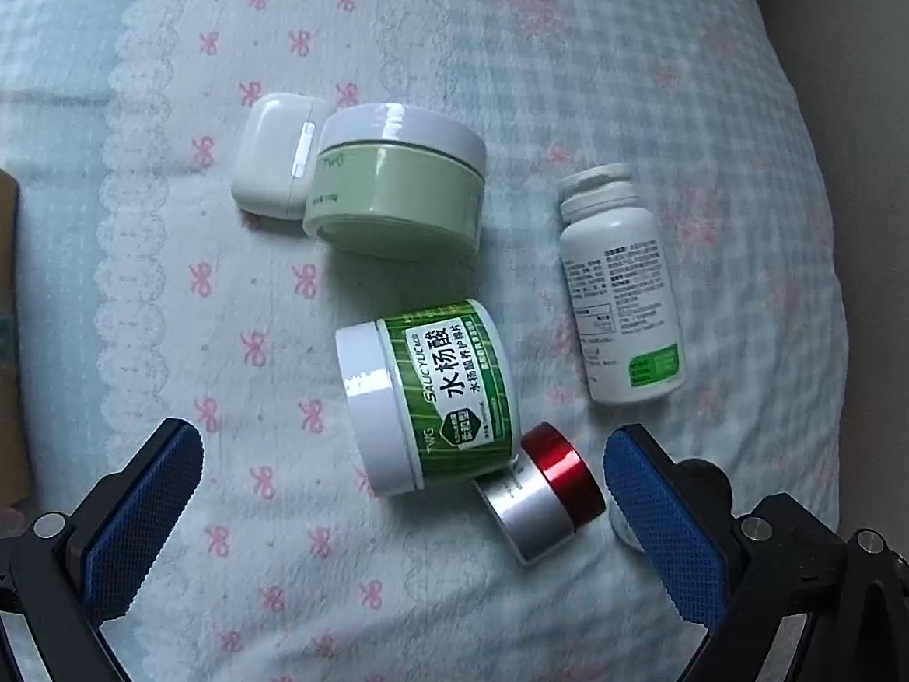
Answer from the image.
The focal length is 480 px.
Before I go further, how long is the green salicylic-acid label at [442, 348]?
~6 centimetres
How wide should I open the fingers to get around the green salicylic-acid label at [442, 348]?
~3 centimetres
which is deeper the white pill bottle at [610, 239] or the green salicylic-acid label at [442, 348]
the white pill bottle
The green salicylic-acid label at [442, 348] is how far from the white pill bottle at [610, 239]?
~9 centimetres
